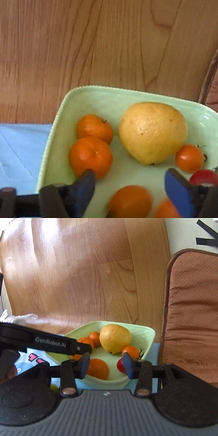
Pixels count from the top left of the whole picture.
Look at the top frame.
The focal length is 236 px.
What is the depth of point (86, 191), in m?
0.11
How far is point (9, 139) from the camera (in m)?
0.21
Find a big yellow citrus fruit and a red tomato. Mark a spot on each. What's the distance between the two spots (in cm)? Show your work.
Big yellow citrus fruit: at (153, 133), depth ≈ 19.9 cm
Red tomato: at (205, 177), depth ≈ 19.5 cm
Offset in the image plane ≈ 6.0 cm
Depth offset = 19.9 - 19.5 = 0.4 cm
Total distance = √(offset in the image plane² + depth offset²) = √(6.0² + 0.4²) = 6.0 cm
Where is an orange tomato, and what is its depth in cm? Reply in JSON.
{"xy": [189, 158], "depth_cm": 22.0}
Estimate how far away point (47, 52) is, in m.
0.24
